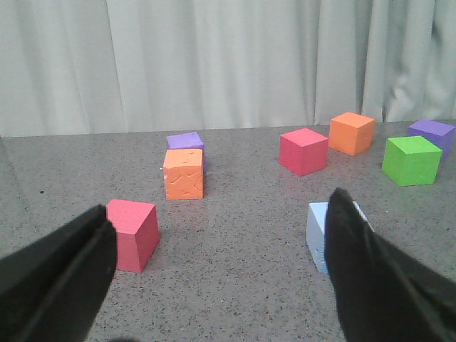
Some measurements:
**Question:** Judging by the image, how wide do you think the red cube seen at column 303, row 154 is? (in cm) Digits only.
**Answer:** 8.3

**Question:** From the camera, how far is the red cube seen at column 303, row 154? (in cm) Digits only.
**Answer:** 60.3

